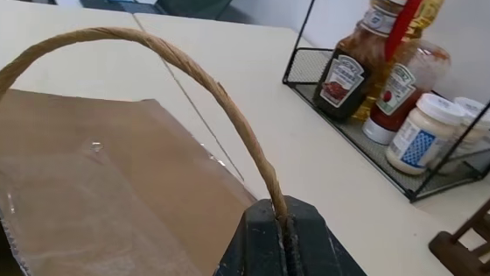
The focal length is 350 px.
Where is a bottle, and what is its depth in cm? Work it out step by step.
Location: (358, 55)
Edge pixels: (345, 38), (385, 63)
Span in pixels = sqrt((385 - 345)**2 + (63 - 38)**2) = 47 px
Physical span ~ 6.5 cm
Depth = focal length * physical span / span in pixels = 350 * 6.5 / 47 = 48.4 cm
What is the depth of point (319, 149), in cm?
45.9
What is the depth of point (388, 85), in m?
0.48
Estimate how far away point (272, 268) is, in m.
0.07
